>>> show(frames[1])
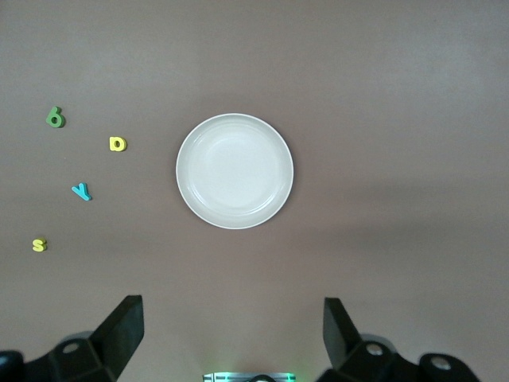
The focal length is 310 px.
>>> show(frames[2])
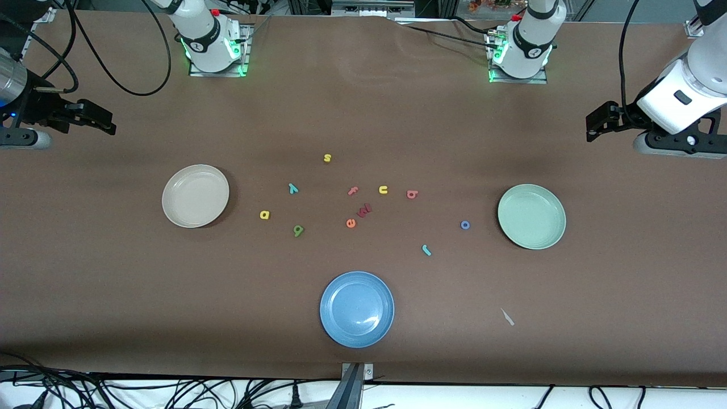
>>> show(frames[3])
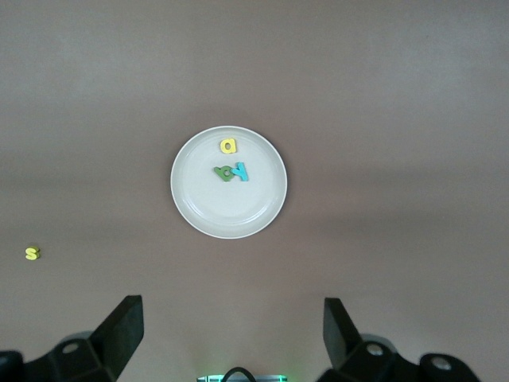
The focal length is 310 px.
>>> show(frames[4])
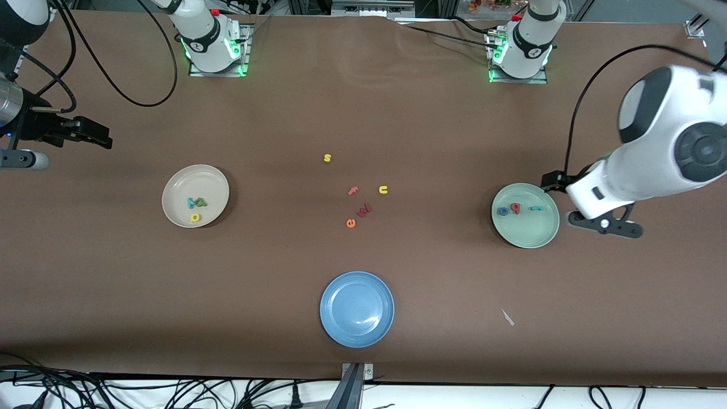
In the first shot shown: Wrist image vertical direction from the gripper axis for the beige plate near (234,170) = up
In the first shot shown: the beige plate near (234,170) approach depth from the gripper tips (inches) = 15.1
